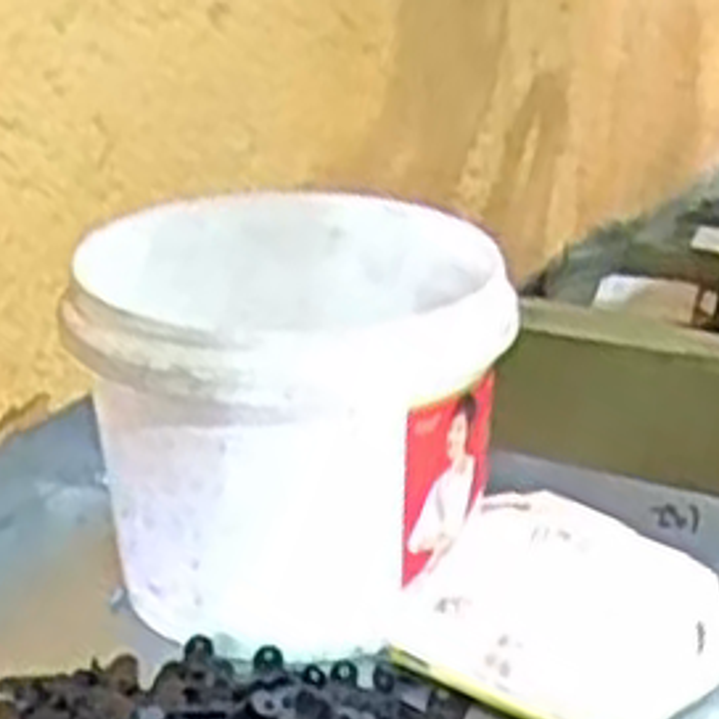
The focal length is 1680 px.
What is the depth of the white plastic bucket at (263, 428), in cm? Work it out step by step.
Opposite edges: (295, 192), (295, 663)
Physical size ~ 21.0 cm
Size in the image = 663 - 192 = 471 px
Depth = focal length * physical size / size in the image = 1680 * 21.0 / 471 = 74.9 cm
